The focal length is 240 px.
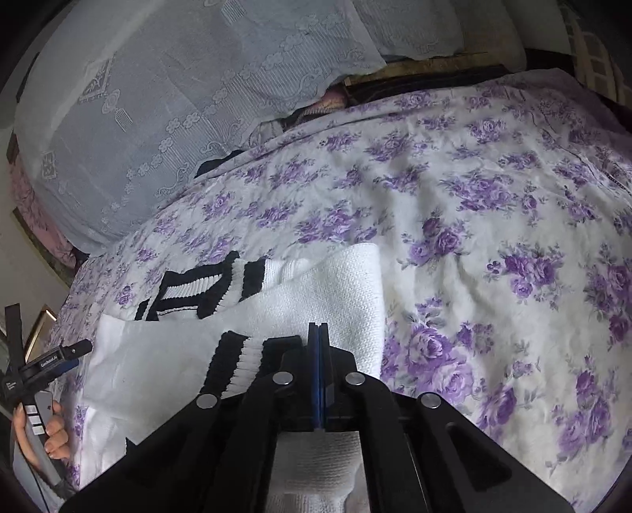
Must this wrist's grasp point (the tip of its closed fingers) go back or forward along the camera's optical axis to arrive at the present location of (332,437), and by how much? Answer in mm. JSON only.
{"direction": "back", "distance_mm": 37}

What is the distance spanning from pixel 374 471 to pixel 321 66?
0.601m

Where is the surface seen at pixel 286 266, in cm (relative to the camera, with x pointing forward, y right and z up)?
(19.0, -2.5, 0.1)

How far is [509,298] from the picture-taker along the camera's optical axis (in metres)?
0.108

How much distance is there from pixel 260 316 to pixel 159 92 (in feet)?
2.316

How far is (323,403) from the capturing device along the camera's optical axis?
0.071 metres

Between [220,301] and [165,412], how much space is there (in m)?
0.108

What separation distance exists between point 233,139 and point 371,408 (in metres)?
0.658

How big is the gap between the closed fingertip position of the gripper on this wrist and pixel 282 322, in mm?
35

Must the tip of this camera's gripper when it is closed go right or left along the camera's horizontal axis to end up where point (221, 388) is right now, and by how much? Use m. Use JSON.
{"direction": "left", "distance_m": 0.059}

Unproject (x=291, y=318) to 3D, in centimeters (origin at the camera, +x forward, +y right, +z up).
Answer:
(15.4, -1.7, -3.2)

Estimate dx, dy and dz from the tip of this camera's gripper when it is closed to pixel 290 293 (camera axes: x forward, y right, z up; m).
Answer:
(0.037, -0.020, 0.019)

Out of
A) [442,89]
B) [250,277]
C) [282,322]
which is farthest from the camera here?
[442,89]

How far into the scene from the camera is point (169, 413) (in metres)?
0.126

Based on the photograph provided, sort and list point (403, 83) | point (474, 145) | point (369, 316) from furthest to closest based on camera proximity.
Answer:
point (403, 83), point (474, 145), point (369, 316)

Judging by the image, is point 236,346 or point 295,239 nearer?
point 236,346

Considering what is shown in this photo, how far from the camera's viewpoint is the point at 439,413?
0.058 metres

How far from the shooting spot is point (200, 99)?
471mm

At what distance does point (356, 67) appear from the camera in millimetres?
376

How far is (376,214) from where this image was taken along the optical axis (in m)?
0.219

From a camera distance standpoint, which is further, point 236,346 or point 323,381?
point 236,346

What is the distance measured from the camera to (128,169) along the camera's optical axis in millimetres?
561

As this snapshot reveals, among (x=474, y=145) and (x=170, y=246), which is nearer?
(x=474, y=145)

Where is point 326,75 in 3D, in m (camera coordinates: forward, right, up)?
(0.408, 0.018, 0.422)

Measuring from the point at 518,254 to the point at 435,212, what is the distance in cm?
7.6

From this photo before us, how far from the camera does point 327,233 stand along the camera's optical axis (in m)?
0.228

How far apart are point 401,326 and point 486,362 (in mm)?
55
